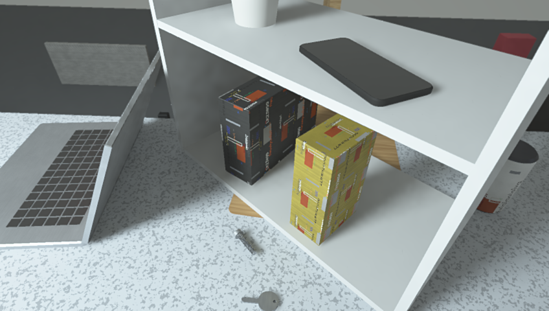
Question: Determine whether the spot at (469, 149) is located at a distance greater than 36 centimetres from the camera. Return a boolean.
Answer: false

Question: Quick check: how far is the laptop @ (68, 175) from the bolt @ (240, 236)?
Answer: 35.2 centimetres

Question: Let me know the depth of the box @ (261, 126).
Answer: 52.3 centimetres

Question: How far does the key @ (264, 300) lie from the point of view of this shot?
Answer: 42.4 centimetres

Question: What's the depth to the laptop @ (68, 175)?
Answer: 58.8 centimetres

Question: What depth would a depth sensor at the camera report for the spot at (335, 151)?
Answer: 38.5 centimetres

